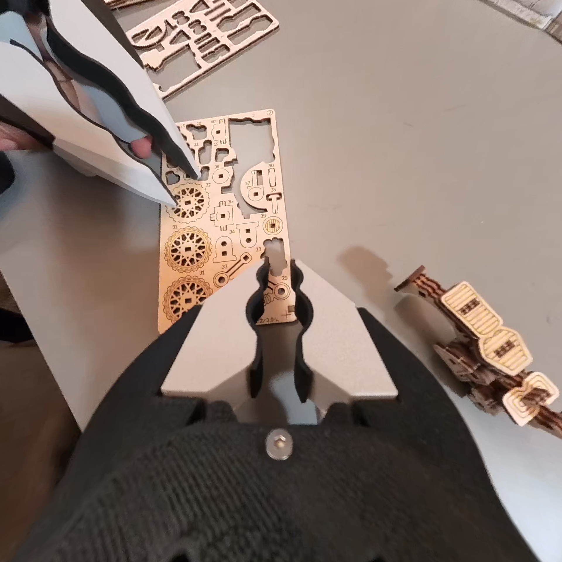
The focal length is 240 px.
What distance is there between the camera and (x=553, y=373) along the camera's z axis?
131 millimetres

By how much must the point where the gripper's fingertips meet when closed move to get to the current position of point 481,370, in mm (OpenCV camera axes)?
(94, 56, -42)

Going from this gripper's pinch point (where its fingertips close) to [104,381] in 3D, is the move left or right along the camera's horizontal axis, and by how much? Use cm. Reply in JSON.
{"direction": "left", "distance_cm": 11.2}

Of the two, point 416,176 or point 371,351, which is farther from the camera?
point 416,176

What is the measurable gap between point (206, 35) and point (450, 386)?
13.06 inches

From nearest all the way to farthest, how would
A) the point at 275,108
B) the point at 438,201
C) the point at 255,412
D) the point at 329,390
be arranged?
the point at 329,390 → the point at 255,412 → the point at 438,201 → the point at 275,108

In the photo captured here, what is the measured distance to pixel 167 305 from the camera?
157mm

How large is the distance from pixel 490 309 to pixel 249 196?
6.00 inches

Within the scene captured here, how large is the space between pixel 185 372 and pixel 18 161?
10.33 inches

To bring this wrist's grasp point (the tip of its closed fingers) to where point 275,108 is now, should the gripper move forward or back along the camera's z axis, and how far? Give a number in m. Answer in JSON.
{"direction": "forward", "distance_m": 0.036}

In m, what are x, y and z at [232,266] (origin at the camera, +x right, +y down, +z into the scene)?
(-0.033, -0.010, 0.160)

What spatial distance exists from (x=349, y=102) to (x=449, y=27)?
10.8 centimetres

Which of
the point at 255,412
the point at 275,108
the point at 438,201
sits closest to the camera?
the point at 255,412

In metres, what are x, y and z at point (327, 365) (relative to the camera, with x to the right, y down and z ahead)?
(0.014, 0.025, 0.071)

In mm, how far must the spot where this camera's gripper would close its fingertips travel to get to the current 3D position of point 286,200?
46

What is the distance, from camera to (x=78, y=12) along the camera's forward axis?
12.3 cm

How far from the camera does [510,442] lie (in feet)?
0.412

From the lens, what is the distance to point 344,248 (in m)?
0.158

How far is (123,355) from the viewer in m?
0.153

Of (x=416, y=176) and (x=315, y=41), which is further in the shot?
(x=315, y=41)

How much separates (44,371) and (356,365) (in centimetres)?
21.7

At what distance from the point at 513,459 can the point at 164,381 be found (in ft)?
0.582

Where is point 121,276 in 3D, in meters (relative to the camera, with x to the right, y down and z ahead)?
(-0.112, -0.003, 0.166)

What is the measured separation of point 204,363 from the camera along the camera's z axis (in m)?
0.071

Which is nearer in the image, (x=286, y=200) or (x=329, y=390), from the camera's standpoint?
(x=329, y=390)

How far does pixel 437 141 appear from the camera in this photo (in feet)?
0.558

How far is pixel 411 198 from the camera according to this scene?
16.2 centimetres
